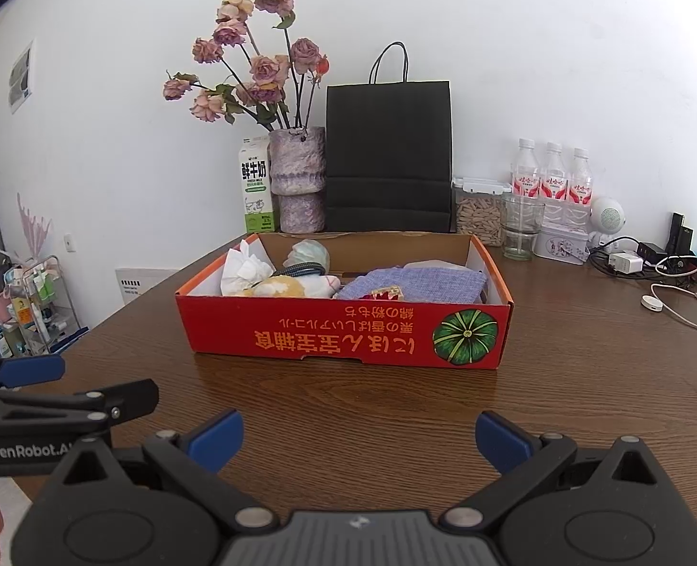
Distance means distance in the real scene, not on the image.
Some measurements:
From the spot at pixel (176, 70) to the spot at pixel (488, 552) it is 47 inches.
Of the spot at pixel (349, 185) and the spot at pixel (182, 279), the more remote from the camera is the spot at pixel (349, 185).
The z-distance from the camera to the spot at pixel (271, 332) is 13 inches.
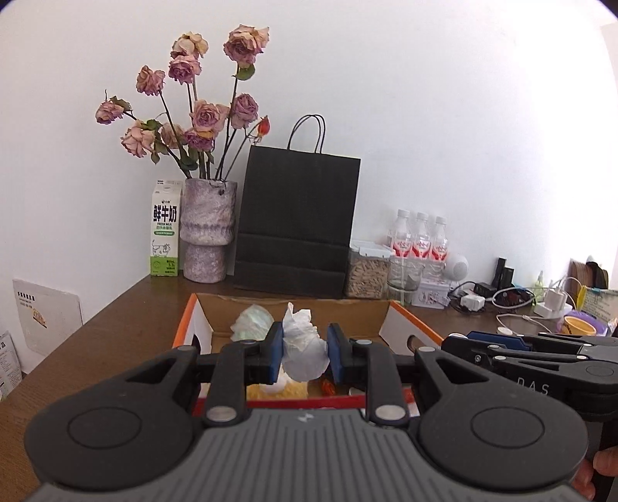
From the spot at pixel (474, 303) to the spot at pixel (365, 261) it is 13 inches.
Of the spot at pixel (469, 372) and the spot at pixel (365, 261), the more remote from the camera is the spot at pixel (365, 261).
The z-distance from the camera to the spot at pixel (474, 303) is 27 inches.
